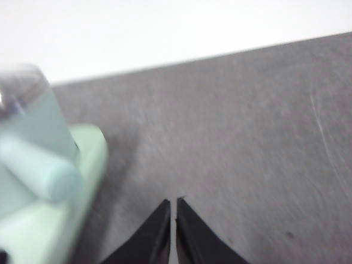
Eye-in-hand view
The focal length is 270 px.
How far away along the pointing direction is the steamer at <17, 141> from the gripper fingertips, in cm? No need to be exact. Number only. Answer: 11
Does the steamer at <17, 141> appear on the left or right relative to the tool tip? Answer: left
